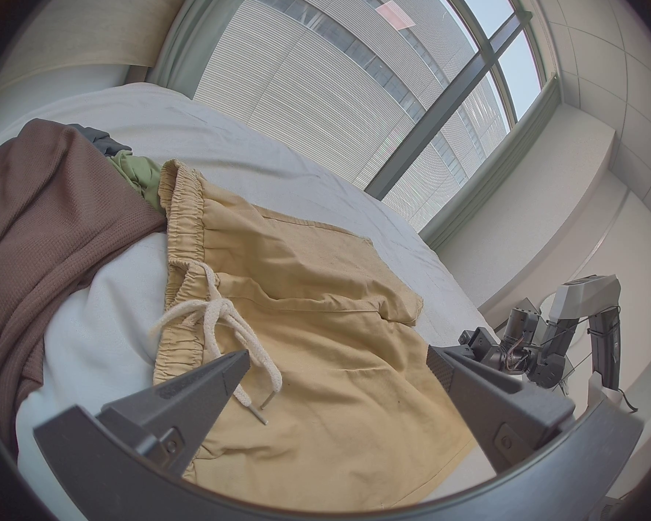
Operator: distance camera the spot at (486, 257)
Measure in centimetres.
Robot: ~148.1 centimetres
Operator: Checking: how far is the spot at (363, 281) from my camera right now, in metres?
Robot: ~0.245 metres
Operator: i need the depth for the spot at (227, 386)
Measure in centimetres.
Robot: ~6.9 centimetres
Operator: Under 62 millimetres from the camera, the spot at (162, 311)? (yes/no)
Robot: no
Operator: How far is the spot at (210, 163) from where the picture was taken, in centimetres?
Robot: ~31.9 centimetres
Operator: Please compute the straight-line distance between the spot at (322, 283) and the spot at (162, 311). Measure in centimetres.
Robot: ~14.5 centimetres
